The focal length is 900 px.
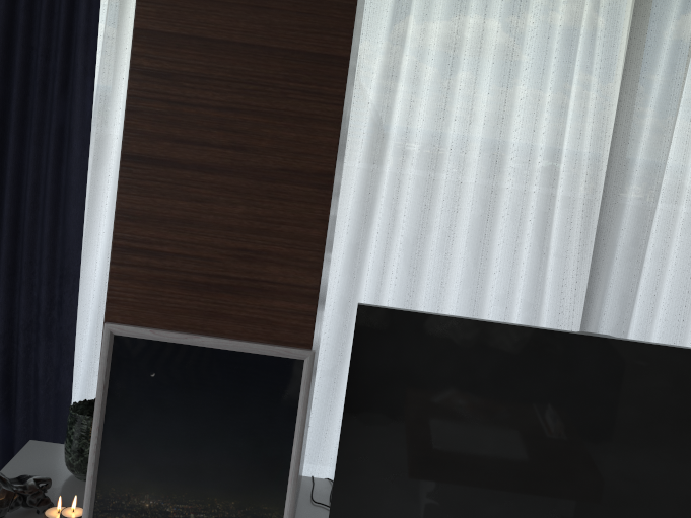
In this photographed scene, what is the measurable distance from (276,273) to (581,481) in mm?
974

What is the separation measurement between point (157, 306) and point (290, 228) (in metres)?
0.37

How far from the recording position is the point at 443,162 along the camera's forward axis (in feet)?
11.7

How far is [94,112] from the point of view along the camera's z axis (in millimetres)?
3507

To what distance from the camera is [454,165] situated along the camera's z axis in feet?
11.7

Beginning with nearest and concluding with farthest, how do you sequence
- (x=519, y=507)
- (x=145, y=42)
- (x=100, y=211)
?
(x=145, y=42) → (x=519, y=507) → (x=100, y=211)

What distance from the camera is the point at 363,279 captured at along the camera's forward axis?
367 cm

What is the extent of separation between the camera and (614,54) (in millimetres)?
3431

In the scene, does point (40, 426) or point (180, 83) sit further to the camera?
point (40, 426)

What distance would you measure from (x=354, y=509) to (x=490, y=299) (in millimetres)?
1501

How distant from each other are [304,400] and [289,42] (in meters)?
0.84

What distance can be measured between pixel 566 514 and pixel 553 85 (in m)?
1.77

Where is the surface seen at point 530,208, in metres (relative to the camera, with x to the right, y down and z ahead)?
(0.75, -0.21, 3.60)

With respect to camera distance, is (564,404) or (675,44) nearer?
(564,404)

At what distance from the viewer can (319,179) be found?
207 centimetres

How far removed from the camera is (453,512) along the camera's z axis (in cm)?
238

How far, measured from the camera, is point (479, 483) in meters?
2.36

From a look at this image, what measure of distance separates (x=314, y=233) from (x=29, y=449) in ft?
4.94

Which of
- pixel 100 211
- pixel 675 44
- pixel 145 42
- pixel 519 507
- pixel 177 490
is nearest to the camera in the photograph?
pixel 145 42

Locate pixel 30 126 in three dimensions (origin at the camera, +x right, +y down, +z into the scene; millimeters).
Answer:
(-1235, -523, 3521)

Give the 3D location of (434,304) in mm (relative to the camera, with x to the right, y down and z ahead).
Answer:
(364, 184, 3663)

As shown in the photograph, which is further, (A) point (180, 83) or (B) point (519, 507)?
(B) point (519, 507)

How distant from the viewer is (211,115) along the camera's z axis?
80.6 inches
